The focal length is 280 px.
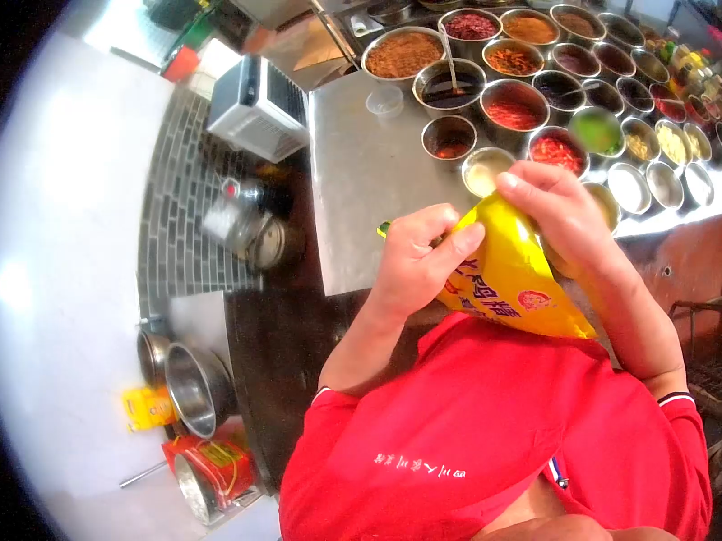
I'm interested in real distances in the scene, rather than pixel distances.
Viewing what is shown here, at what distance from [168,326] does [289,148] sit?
121.7 cm

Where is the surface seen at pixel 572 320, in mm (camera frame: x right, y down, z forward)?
(203, 48, 211)

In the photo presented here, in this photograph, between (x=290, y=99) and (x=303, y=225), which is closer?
(x=290, y=99)

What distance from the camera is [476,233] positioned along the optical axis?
215mm

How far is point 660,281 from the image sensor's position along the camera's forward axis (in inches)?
39.68

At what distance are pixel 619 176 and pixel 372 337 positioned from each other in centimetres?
68.4

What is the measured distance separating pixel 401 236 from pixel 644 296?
0.258 meters

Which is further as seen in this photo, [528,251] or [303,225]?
[303,225]

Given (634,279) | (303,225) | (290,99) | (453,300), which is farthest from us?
(303,225)

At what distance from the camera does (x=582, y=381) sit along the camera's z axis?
197mm

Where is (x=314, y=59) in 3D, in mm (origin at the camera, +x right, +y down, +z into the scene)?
(-603, -2259, 2339)

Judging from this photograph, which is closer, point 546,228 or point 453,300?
point 546,228

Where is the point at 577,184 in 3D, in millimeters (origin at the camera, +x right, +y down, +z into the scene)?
(173, -74, 169)

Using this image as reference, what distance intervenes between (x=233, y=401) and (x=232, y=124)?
1.189 meters

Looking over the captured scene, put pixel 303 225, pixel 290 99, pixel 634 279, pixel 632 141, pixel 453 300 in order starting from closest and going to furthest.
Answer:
pixel 634 279
pixel 453 300
pixel 632 141
pixel 290 99
pixel 303 225

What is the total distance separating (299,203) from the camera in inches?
74.54

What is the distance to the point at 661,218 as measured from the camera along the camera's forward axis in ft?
1.577

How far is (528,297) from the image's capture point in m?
0.219

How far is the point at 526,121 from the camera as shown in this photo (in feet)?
1.916

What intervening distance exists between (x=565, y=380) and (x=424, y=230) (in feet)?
0.687

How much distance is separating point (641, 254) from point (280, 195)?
238.0 centimetres

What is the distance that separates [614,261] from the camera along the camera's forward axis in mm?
165

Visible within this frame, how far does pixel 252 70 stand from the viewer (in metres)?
1.019
